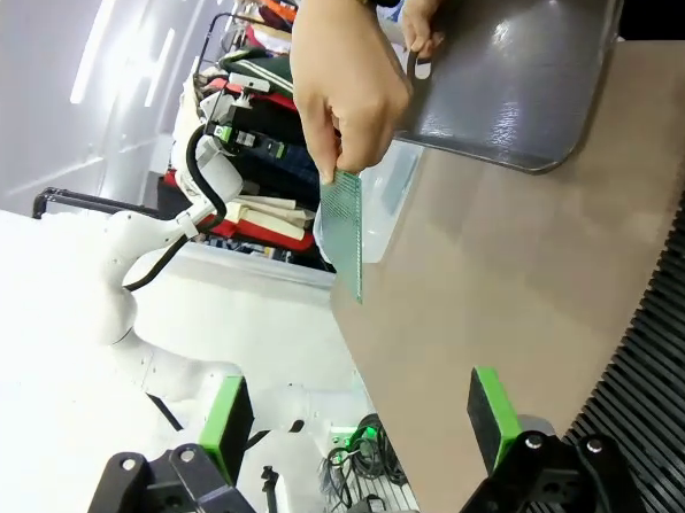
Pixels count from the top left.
Relative to the camera, point column 160, row 122 sits at a depth of 5.76 meters.
Point column 331, row 324 sits 2.12 meters from the camera.
Measured from the camera, point column 64, row 103 is 2.54 meters away.
Ranking point column 54, row 75 and point column 122, row 55 by depth, the farther comes out as point column 122, row 55.
Point column 312, row 166 sits 1.87 meters from the camera.
The camera is separated from point column 214, row 266 by 2.11 meters.
